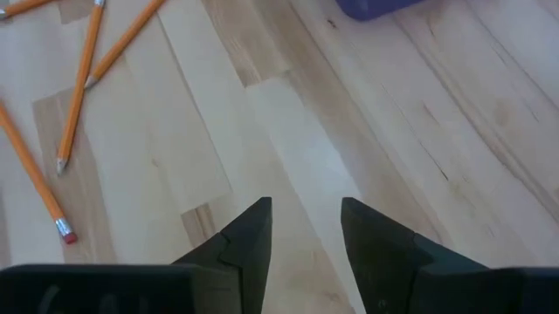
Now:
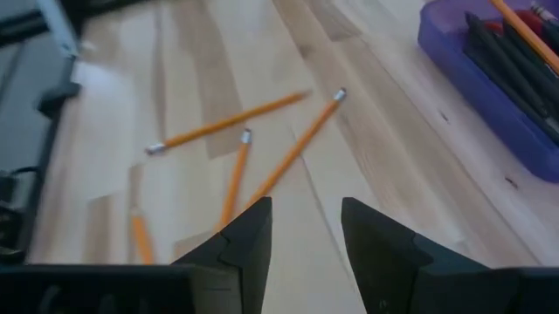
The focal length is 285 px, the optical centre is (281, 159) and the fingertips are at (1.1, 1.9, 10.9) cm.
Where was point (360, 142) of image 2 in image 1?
out of view
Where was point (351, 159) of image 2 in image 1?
[204, 13]
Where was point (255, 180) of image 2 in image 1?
[112, 37]
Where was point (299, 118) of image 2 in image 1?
out of view
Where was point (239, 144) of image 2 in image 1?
[93, 6]
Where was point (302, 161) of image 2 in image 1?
[158, 19]
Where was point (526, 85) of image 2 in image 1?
out of view
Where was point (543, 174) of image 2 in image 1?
[355, 14]
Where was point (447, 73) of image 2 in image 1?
out of view
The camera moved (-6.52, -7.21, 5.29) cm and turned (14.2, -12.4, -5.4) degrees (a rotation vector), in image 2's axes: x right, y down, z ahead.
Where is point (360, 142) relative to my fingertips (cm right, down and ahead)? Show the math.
Match in image 1: out of view, so can't triangulate
Depth by eye ~ 26.6 cm
Right of the camera = (x - centre x) * depth / focal length = (360 - 281) * 26.6 / 285 = 7.4 cm
Down from the camera = (y - centre y) * depth / focal length = (142 - 159) * 26.6 / 285 = -1.6 cm
Offset = (right, down, depth) - fingertips = (7.4, -1.6, 26.6) - (1.1, 1.9, 10.9) = (6.3, -3.5, 15.7) cm
Would closing now pinch that exact spot? no
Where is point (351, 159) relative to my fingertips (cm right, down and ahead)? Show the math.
Match in image 1: (204, 13)
Lens distortion: small
Without the rotation = (204, 13) rotated by (-14.2, 12.4, 5.4) degrees = (281, 93)
Disparity in x = 281 - 351 = -70 px
Pixels from centre = 281 - 281 = 0 px
Depth = (focal length * move right - pixels from centre * move ahead) / disparity = (285 * (-6.52) - 0 * 5.29) / (-70) = (-1858.2 - 0) / (-70) = -1858.2 / (-70) = 26.5 cm
Right of the camera = (x - centre x) * depth / focal length = (351 - 281) * 26.5 / 285 = 6.5 cm
Down from the camera = (y - centre y) * depth / focal length = (159 - 159) * 26.5 / 285 = 0.0 cm
Offset = (right, down, depth) - fingertips = (6.5, 0.0, 26.5) - (1.1, 1.9, 10.9) = (5.4, -1.9, 15.6) cm
Would closing now pinch that exact spot? no
